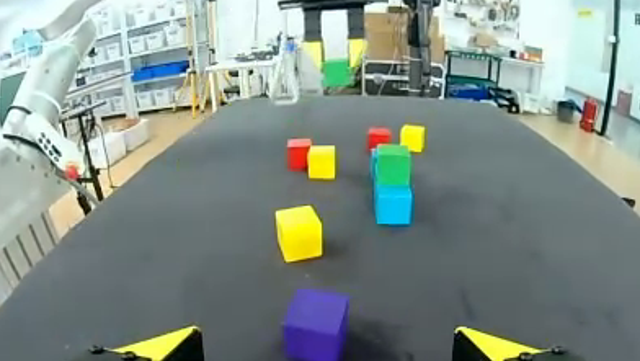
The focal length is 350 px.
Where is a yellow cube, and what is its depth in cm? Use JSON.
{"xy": [299, 227], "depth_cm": 25.3}
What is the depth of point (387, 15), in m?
3.797
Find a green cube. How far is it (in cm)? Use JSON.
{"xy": [392, 159], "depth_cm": 30.0}
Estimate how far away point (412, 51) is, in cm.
257.1
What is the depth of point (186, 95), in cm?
417.0
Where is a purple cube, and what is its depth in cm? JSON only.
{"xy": [317, 317], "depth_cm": 17.3}
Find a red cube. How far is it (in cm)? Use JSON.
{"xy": [299, 149], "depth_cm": 41.4}
